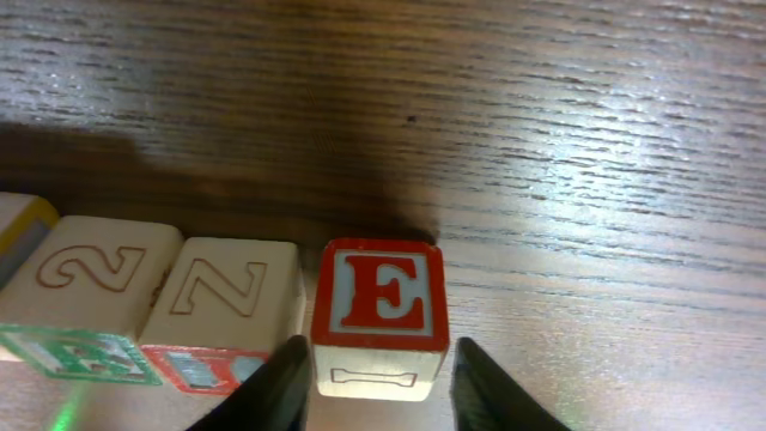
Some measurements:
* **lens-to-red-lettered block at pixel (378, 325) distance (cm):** 8.4
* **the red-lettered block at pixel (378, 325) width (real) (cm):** 2.9
